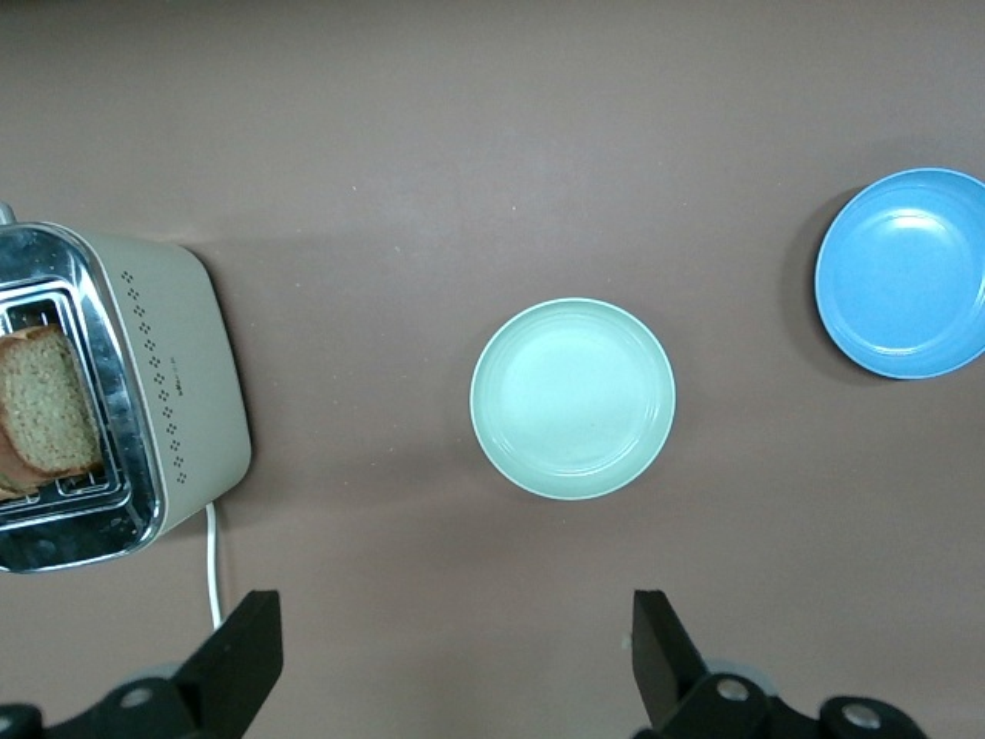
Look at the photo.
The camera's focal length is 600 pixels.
Q: Would a gripper nudging the toaster straight to the image's vertical midline push it right or left?
A: right
Q: In a per-half count of items, which half's total, right or left, does the toaster add to?
A: left
